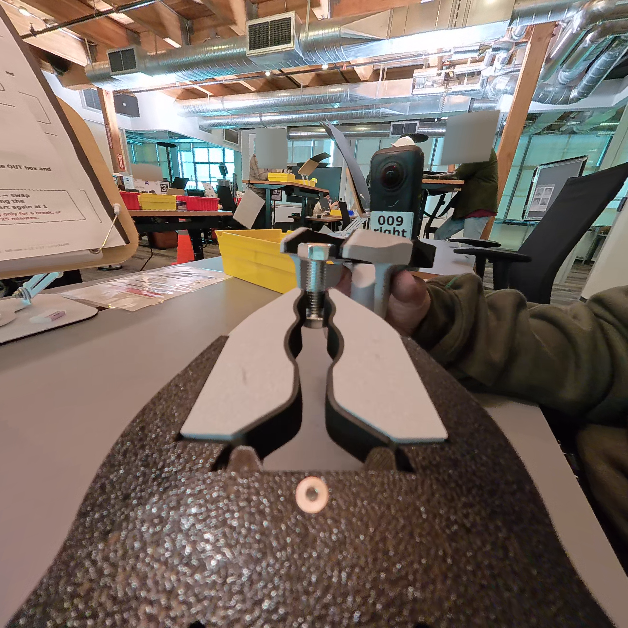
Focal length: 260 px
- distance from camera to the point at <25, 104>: 0.32 metres.
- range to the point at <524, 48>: 3.31 metres.
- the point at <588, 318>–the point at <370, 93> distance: 6.32 metres.
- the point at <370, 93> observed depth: 4.97 metres.
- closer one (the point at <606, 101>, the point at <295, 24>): The point at <295, 24>.
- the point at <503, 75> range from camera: 3.72 metres.
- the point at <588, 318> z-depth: 0.27 metres.
